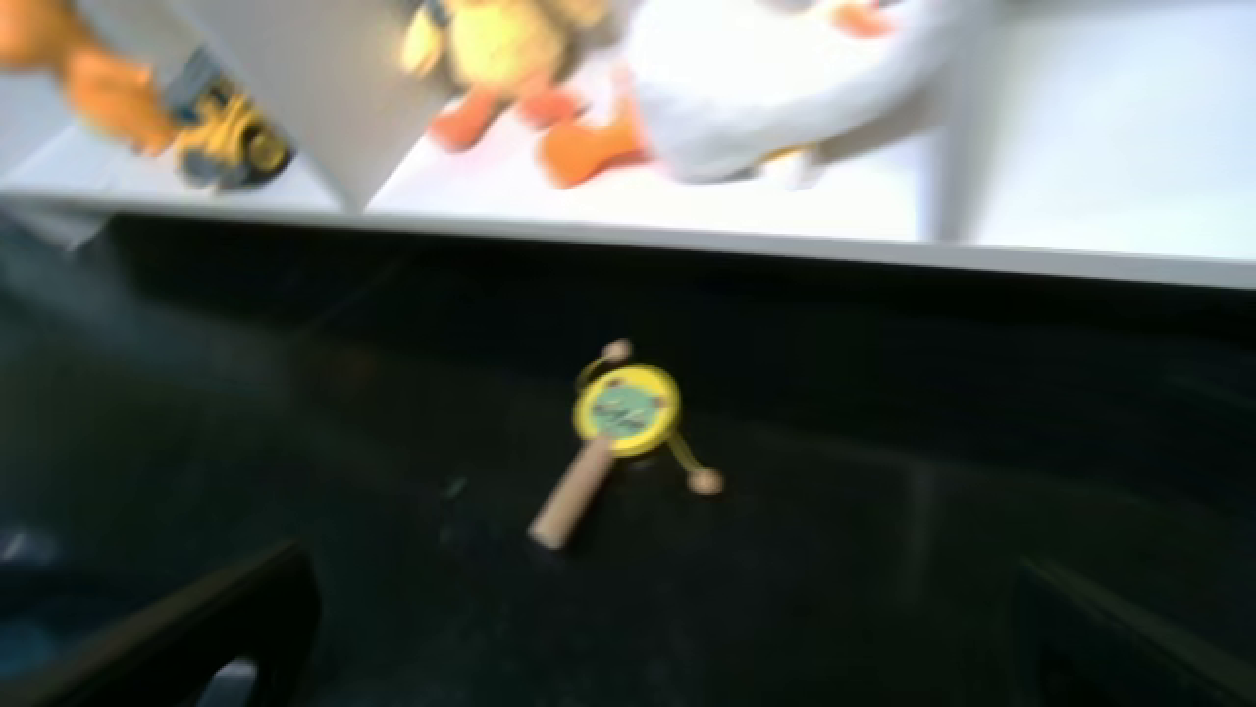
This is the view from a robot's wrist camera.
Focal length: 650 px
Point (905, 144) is 0.093 meters above the floor.
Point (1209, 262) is 0.088 meters above the floor.
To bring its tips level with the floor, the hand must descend 0.184 meters.
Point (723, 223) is 0.090 meters above the floor.
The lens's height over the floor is 0.277 meters.
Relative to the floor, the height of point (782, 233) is 0.090 meters.
